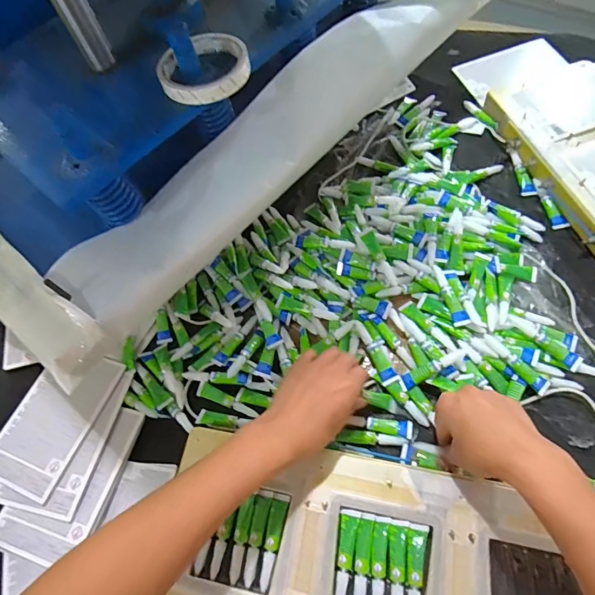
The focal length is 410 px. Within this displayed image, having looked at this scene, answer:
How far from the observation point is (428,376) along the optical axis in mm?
457

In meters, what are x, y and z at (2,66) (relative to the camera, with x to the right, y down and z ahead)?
(-0.328, -0.257, 0.458)

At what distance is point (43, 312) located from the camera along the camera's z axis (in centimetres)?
38.0

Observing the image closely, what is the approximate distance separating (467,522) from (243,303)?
1.133 feet

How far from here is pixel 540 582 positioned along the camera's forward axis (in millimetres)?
359

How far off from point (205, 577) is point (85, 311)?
0.909 feet

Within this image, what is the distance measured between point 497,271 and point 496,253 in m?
0.026

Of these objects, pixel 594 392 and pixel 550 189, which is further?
pixel 550 189

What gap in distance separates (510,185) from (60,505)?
0.697 metres

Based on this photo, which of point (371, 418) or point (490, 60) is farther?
point (490, 60)

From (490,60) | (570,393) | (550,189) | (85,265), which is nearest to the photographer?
(85,265)

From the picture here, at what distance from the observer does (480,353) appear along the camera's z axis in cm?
46.7

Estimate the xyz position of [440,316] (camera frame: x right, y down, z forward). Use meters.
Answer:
(0.173, 0.023, 0.498)

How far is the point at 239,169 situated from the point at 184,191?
0.062 metres

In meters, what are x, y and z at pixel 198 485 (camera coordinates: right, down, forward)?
(-0.076, 0.144, 0.314)

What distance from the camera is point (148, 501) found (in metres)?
0.315

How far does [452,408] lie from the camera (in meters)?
0.378

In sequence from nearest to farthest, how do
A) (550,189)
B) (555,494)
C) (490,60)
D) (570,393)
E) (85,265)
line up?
(555,494), (85,265), (570,393), (550,189), (490,60)

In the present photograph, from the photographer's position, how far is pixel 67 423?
0.487 meters

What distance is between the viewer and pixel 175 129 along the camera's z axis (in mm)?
406

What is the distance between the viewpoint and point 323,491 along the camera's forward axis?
40.7cm

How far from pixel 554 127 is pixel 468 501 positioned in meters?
0.508

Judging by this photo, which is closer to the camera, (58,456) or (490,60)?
(58,456)
